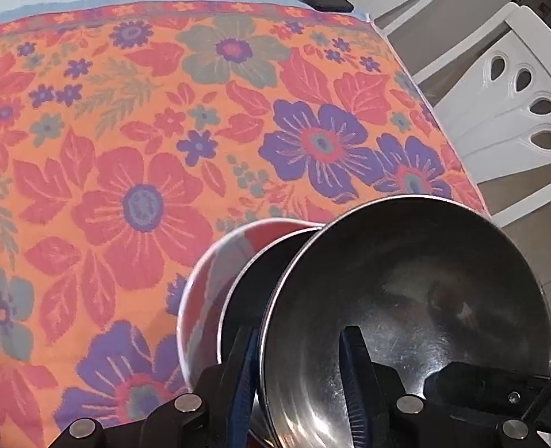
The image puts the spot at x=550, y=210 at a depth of 172.1 cm.
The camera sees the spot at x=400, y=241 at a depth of 13.9 cm.
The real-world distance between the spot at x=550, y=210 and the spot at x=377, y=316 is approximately 229.6 cm.
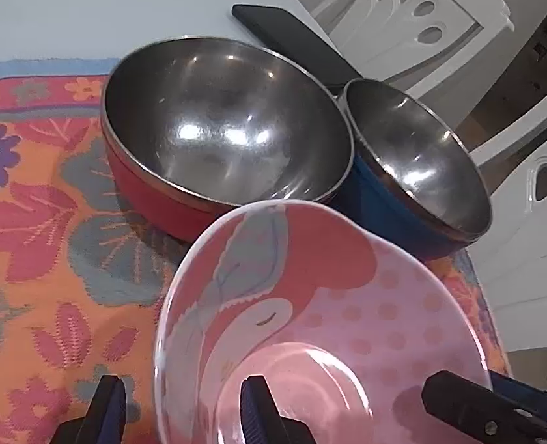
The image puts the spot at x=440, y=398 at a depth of 14.4 cm.
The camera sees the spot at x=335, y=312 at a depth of 18.2 cm.
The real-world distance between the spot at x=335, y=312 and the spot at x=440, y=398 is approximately 6.4 cm.
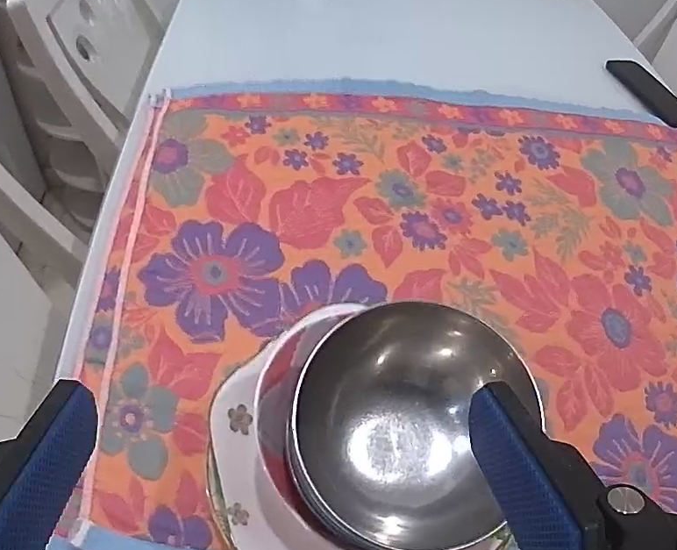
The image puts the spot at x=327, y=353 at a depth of 23.9 cm.
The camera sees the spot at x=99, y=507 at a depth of 29.1 cm.
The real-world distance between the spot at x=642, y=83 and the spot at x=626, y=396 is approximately 53.4 cm.
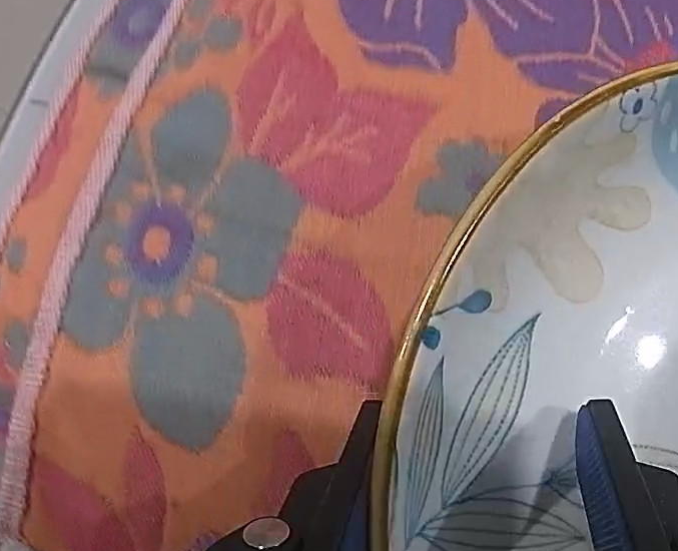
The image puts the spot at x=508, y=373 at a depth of 11.6 cm.
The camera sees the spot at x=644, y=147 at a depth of 12.0 cm.
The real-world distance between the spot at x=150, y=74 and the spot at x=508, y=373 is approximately 11.8 cm.
